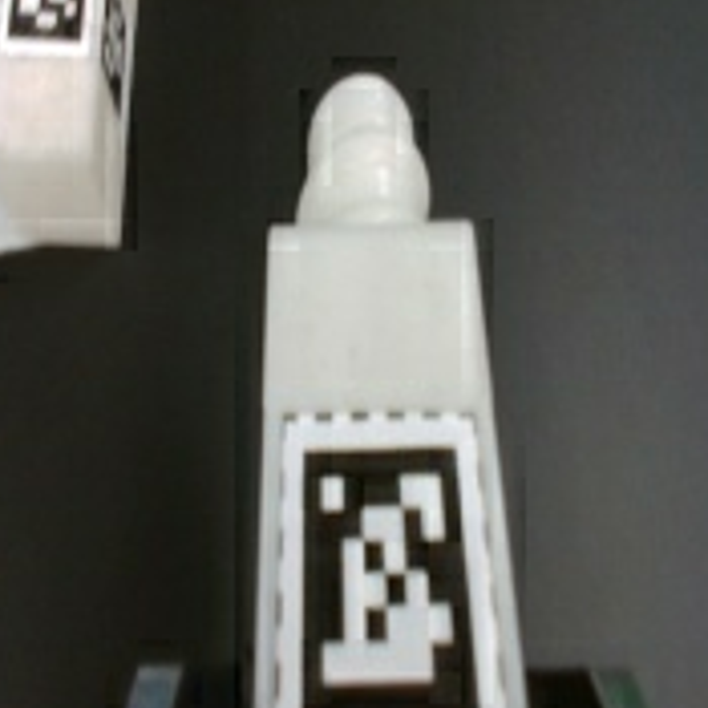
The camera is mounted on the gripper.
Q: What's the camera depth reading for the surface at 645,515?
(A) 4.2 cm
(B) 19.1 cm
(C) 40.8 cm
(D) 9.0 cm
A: B
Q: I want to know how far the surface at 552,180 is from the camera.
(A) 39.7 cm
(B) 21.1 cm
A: B
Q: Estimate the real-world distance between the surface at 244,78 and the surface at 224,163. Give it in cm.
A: 1.9 cm
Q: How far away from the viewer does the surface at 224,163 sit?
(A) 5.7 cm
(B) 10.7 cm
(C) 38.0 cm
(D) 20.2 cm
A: D
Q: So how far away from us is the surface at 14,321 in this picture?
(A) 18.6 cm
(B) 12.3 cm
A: A
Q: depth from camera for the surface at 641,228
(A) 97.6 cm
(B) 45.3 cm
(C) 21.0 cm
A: C
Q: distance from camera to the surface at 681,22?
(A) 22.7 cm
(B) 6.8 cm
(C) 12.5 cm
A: A
